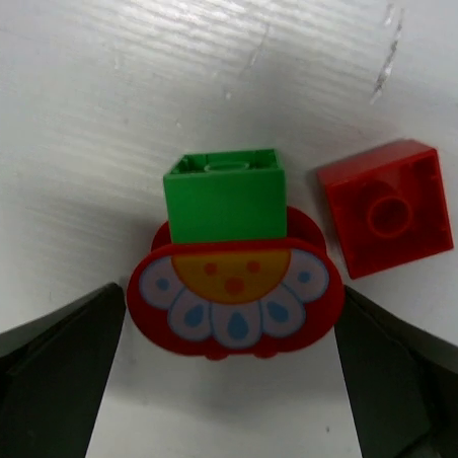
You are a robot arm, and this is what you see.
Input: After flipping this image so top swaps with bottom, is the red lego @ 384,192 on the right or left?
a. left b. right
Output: b
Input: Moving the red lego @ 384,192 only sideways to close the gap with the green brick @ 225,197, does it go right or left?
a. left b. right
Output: a
